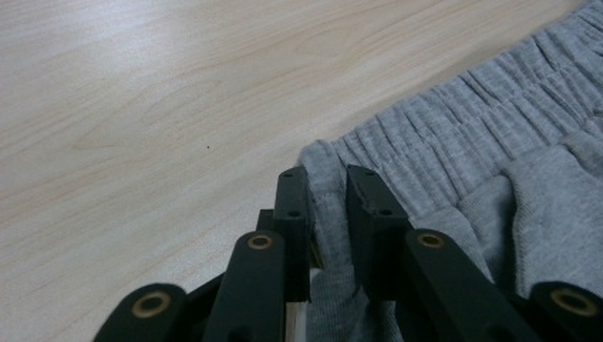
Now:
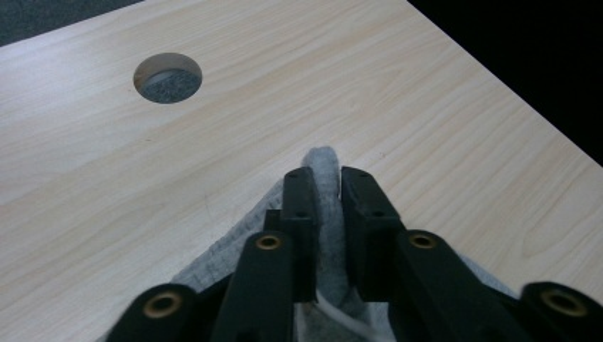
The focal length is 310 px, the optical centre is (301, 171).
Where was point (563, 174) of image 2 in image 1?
out of view
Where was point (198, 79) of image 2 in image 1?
out of view
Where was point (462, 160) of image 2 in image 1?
out of view
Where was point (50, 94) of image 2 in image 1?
out of view
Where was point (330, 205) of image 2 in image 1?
moved
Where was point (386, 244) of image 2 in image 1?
on the gripper
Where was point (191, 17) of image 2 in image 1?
out of view
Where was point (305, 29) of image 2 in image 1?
out of view
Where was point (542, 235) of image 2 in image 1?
out of view
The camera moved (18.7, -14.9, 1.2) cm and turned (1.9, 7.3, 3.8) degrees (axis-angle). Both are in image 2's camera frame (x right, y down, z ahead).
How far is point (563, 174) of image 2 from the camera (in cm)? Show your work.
Same point in image 1: out of view, so can't triangulate
Estimated depth ≈ 26.6 cm
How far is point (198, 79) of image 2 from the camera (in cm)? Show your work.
Same point in image 1: out of view, so can't triangulate
Estimated depth ≈ 25.0 cm
